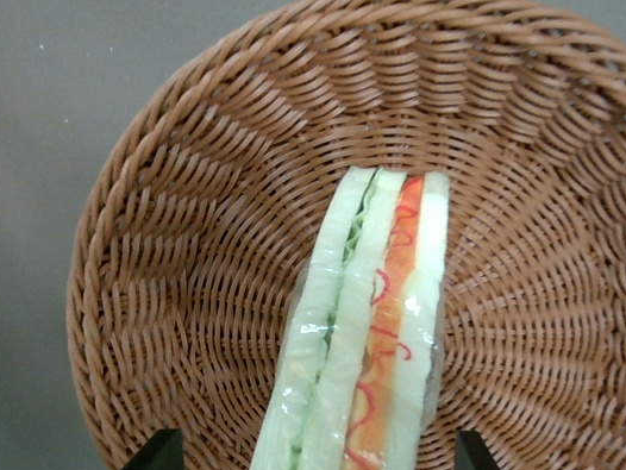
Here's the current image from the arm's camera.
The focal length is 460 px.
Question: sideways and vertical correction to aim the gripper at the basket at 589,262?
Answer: right 12.5 cm; up 5.6 cm

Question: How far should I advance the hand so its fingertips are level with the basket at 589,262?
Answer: 6.7 cm

